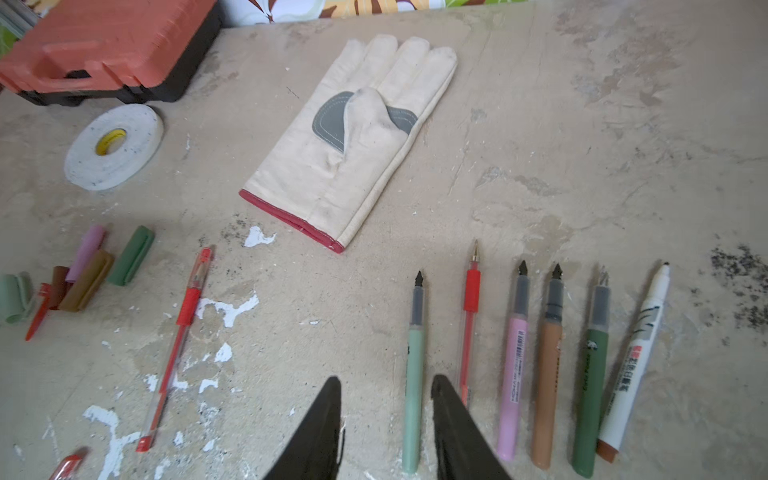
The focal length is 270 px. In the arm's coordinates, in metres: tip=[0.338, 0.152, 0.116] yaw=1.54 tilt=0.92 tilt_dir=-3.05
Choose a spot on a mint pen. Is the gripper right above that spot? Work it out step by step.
Mint pen: at (415, 353)
Where the gripper would land: (404, 384)
Error right in the image ≈ 0.008 m
Error up in the image ≈ 0.018 m
Image right, in the arm's axes = (cos(yaw), sin(yaw)) = (cos(1.54), sin(1.54)) = (0.031, 1.000)
Image up, in the arm's axes = (-sin(yaw), cos(yaw)) = (-1.000, 0.031)
Move = error right * image right + error up * image up = 0.008 * (0.031, 1.000) + 0.018 * (-1.000, 0.031) = (-0.018, 0.009) m
New position = tip + move = (0.338, 0.152) + (-0.018, 0.009) = (0.320, 0.161) m
Length of the move = sqrt((-0.018)^2 + 0.009^2) = 0.02012 m
Lined up (within 0.02 m)? 0.02012 >= 0.02, so no
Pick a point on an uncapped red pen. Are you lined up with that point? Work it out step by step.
Uncapped red pen: at (469, 316)
Where the gripper would land: (404, 384)
Error right in the image ≈ 0.049 m
Error up in the image ≈ 0.042 m
Image right, in the arm's axes = (cos(yaw), sin(yaw)) = (cos(1.54), sin(1.54)) = (0.031, 1.000)
Image up, in the arm's axes = (-sin(yaw), cos(yaw)) = (-1.000, 0.031)
Move = error right * image right + error up * image up = 0.049 * (0.031, 1.000) + 0.042 * (-1.000, 0.031) = (-0.040, 0.050) m
New position = tip + move = (0.338, 0.152) + (-0.040, 0.050) = (0.298, 0.202) m
Length of the move = sqrt((-0.040)^2 + 0.050^2) = 0.064 m
Lined up (within 0.02 m)? 0.064 >= 0.02, so no
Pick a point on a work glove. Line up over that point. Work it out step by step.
Work glove: at (349, 137)
Where the gripper would land: (404, 384)
Error right in the image ≈ -0.045 m
Error up in the image ≈ 0.205 m
Image right, in the arm's axes = (cos(yaw), sin(yaw)) = (cos(1.54), sin(1.54)) = (0.031, 1.000)
Image up, in the arm's axes = (-sin(yaw), cos(yaw)) = (-1.000, 0.031)
Move = error right * image right + error up * image up = -0.045 * (0.031, 1.000) + 0.205 * (-1.000, 0.031) = (-0.206, -0.039) m
New position = tip + move = (0.338, 0.152) + (-0.206, -0.039) = (0.132, 0.113) m
Length of the move = sqrt((-0.206)^2 + (-0.039)^2) = 0.210 m
Lined up before the move (within 0.02 m)? 0.210 >= 0.02, so no
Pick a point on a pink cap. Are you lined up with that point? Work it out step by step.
Pink cap: at (87, 249)
Where the gripper would land: (404, 384)
Error right in the image ≈ -0.315 m
Error up in the image ≈ 0.113 m
Image right, in the arm's axes = (cos(yaw), sin(yaw)) = (cos(1.54), sin(1.54)) = (0.031, 1.000)
Image up, in the arm's axes = (-sin(yaw), cos(yaw)) = (-1.000, 0.031)
Move = error right * image right + error up * image up = -0.315 * (0.031, 1.000) + 0.113 * (-1.000, 0.031) = (-0.123, -0.311) m
New position = tip + move = (0.338, 0.152) + (-0.123, -0.311) = (0.215, -0.159) m
Length of the move = sqrt((-0.123)^2 + (-0.311)^2) = 0.334 m
Lined up (within 0.02 m)? 0.334 >= 0.02, so no
